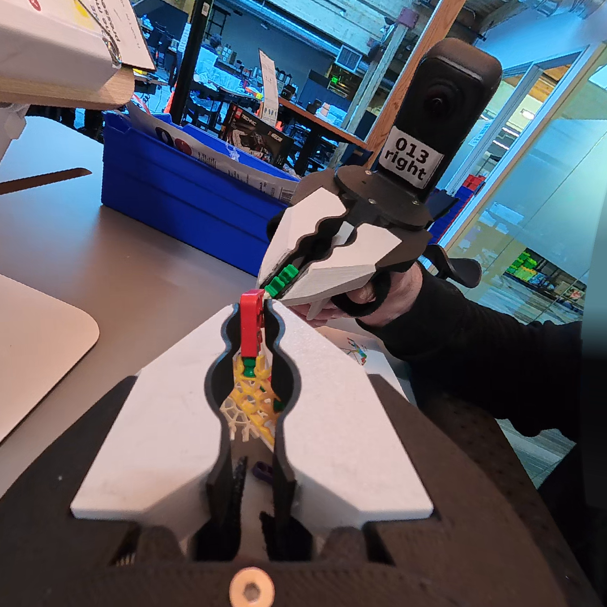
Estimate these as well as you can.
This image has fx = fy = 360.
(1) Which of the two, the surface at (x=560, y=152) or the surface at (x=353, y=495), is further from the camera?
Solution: The surface at (x=560, y=152).
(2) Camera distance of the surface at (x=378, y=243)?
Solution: Approximately 0.229 m.
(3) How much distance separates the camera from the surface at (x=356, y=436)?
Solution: Approximately 0.077 m.
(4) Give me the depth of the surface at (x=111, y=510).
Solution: Approximately 0.056 m.
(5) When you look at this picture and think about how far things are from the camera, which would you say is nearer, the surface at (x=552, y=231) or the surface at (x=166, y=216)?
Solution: The surface at (x=166, y=216).
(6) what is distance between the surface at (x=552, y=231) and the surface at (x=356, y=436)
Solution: Approximately 4.180 m.
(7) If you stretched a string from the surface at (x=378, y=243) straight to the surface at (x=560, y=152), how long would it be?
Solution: Approximately 4.359 m.
